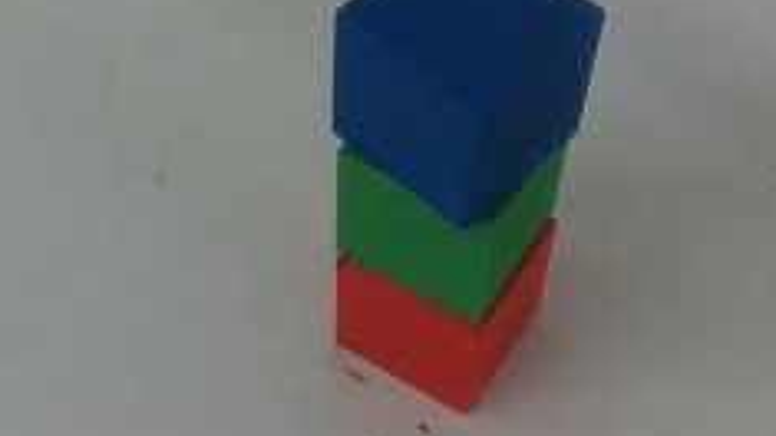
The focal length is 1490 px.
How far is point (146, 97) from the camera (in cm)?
56.3
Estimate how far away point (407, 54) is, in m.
0.370
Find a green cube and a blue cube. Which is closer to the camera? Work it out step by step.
Green cube: at (444, 262), depth ≈ 41.6 cm
Blue cube: at (467, 31), depth ≈ 37.4 cm
Depths: 37.4 < 41.6
Closer: blue cube
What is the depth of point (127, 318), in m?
0.500
